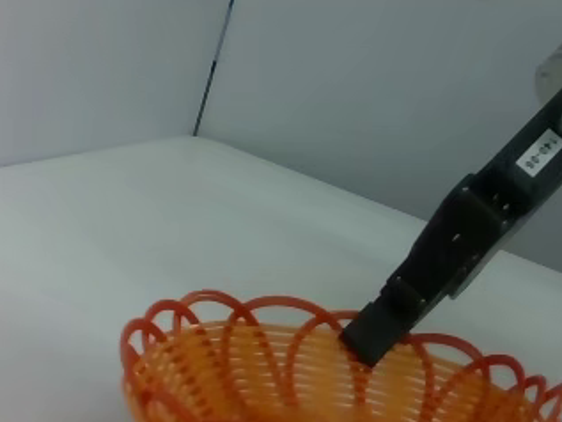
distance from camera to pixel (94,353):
46.4 cm
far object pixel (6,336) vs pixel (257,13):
Pixel (257,13)
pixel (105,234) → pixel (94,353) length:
15.8 cm
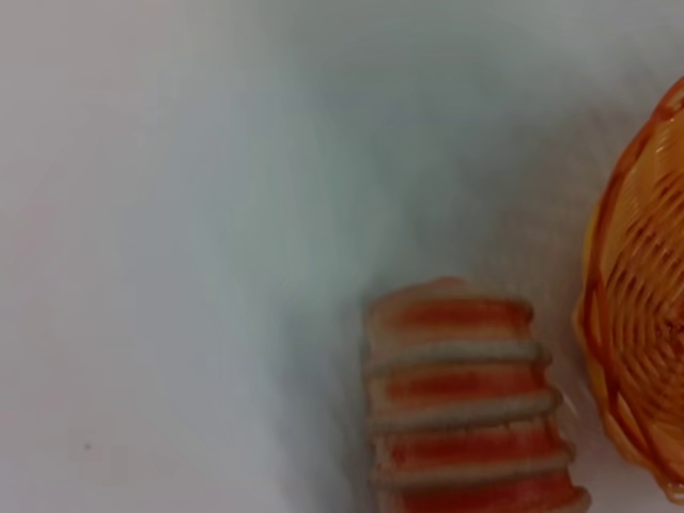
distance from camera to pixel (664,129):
22.2 cm
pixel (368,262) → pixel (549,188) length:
8.2 cm
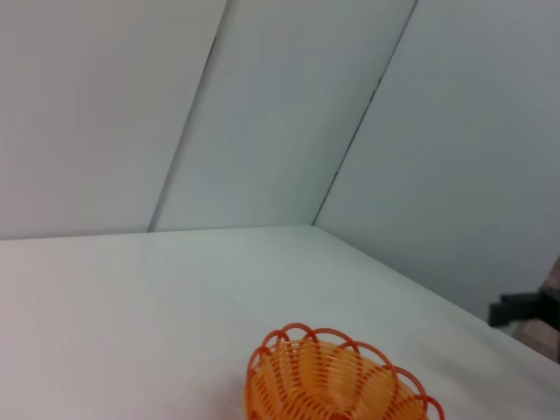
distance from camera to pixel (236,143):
63.9 cm
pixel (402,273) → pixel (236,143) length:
40.6 cm
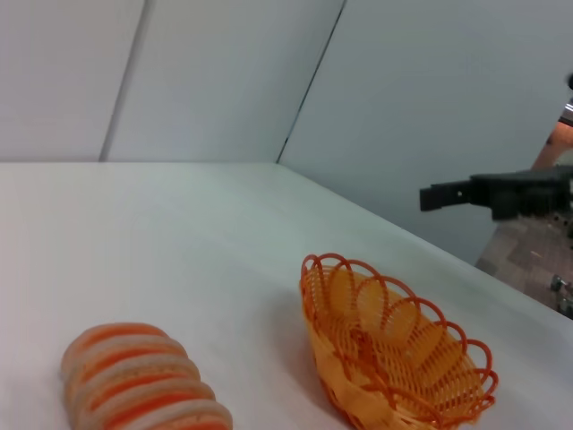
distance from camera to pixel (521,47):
78.3 cm
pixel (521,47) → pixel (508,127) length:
11.3 cm
